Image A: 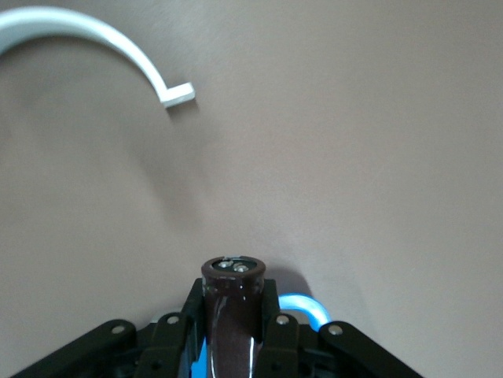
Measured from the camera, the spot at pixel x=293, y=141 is 264 millimeters away.
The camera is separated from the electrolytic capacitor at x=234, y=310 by 134 millimeters.
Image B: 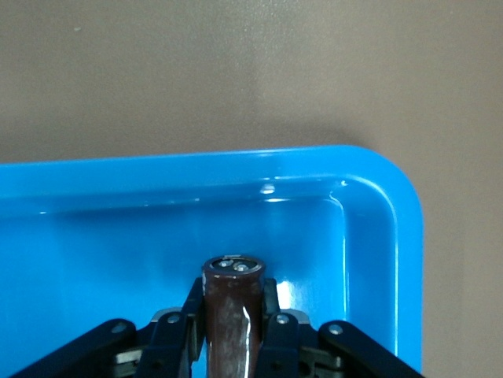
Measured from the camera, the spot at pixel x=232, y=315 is 132 millimeters away.
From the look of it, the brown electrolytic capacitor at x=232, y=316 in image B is 132 millimeters from the camera.
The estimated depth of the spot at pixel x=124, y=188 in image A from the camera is 252 millimeters.
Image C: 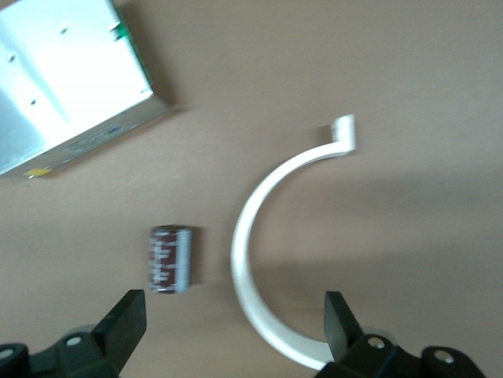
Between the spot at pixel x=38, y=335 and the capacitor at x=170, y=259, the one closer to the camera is the capacitor at x=170, y=259.
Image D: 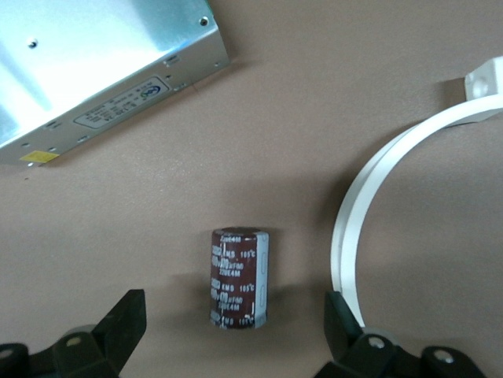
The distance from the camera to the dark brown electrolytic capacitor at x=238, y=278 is 146 millimeters.
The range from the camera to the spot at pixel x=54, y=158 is 178 millimeters.
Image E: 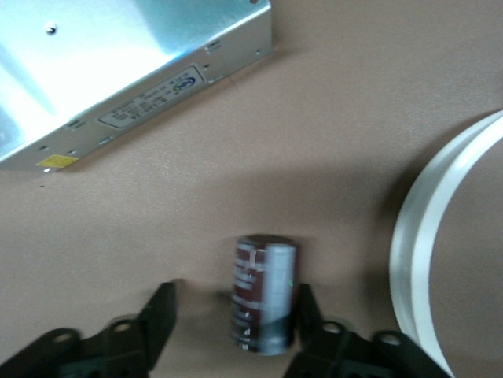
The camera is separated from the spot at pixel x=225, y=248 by 155 millimeters.
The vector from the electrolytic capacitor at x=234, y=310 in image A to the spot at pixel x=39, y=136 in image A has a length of 214 millimeters.
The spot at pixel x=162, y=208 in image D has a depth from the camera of 175 millimeters.
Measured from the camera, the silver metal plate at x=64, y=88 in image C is 207 millimeters away.
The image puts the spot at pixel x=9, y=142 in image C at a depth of 212 millimeters.
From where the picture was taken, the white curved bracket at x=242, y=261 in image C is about 219 millimeters away.
